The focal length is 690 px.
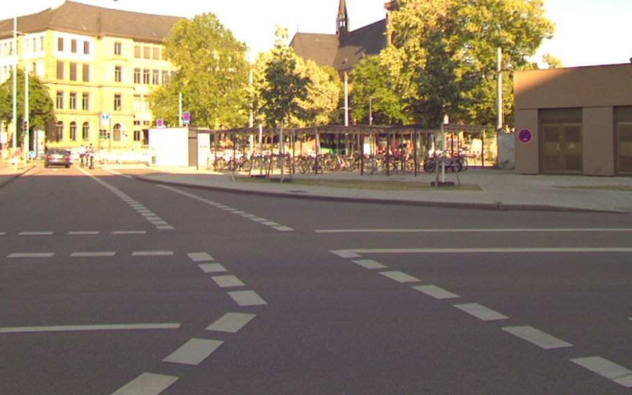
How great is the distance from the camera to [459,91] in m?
25.4

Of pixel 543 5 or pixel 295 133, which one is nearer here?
pixel 295 133

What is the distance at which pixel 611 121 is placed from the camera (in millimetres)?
29007

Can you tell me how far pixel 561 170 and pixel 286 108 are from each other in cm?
1246

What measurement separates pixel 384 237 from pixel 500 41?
68906 mm

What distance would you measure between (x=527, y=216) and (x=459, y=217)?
150 cm

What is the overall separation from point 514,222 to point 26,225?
27.8 ft

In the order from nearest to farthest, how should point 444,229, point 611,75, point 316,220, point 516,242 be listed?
point 516,242 → point 444,229 → point 316,220 → point 611,75

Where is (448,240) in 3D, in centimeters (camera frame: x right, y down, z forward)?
(187, 57, 1003)

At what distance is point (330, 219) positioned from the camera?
13.1m

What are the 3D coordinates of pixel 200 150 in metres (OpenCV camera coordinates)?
(-8.55, -3.40, 50.08)

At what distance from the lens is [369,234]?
413 inches

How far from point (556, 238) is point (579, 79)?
21.4m

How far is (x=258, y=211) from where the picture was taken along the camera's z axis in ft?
47.5

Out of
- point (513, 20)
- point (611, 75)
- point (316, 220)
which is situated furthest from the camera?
point (513, 20)

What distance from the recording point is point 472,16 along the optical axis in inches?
2914

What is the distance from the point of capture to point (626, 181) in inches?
1104

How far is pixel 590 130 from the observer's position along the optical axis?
2948 centimetres

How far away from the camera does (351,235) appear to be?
34.0 ft

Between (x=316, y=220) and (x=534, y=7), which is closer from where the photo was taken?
(x=316, y=220)

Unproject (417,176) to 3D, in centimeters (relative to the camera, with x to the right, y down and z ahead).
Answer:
(537, -112, 3712)

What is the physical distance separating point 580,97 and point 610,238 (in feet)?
68.6
